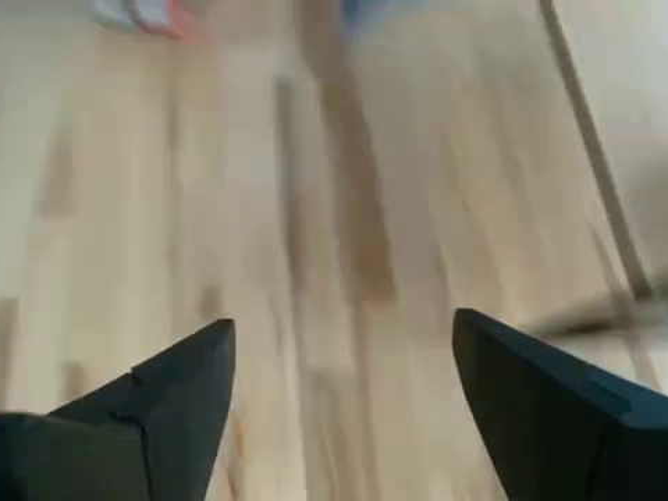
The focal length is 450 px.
Taking depth into account, the surface at (x=128, y=395) and the surface at (x=285, y=86) are 16.3 inches apart.
Looking at the surface at (x=292, y=266) and the surface at (x=285, y=86), what sits nearer the lens is the surface at (x=292, y=266).
The surface at (x=558, y=82) is more remote from the camera than the surface at (x=363, y=415) by 4.8 inches.
The surface at (x=660, y=85) has a depth from the camera of 10.9 inches.
The real-world distance between the surface at (x=292, y=266) and the surface at (x=593, y=375) is approximately 12.3 inches.
From the lens, the surface at (x=593, y=375) is about 2.9 inches away.
Measured in 3D, the distance from the surface at (x=363, y=415) to the surface at (x=558, y=82) is 14.8 inches.
Looking through the camera, the surface at (x=128, y=395) is about 2.5 inches away.
